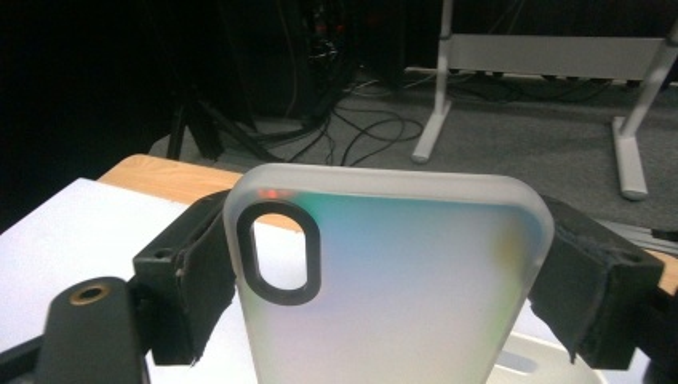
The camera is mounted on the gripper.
Query: Point <160, 162> — depth (meters)?
Result: 0.591 m
Query: dist point <247, 133> to point <381, 127> (meters)?
Result: 0.642 m
Query: Am I right that point <61, 226> is closer to the camera than point <381, 127>, or not? Reply YES or NO.
Result: YES
Query: Say which is more distant from the camera: point <218, 263> or point <95, 63>.
Result: point <95, 63>
Query: How far apart are point <658, 42> and point <61, 226> in real space, point to point (meters)?
Result: 1.735 m
Query: distance from camera to point <658, 42> (meters)?
Result: 1.191 m
Query: What's the z-distance of point <247, 133> from the camera (meters)?
Result: 1.611 m
